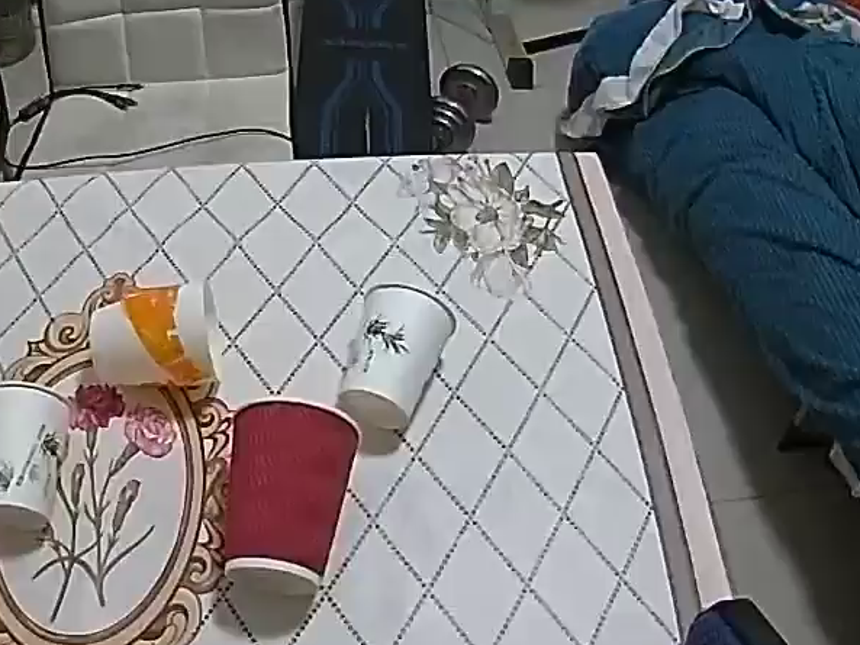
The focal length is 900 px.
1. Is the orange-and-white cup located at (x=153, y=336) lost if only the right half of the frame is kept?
yes
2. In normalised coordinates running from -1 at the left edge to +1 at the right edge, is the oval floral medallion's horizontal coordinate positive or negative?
negative
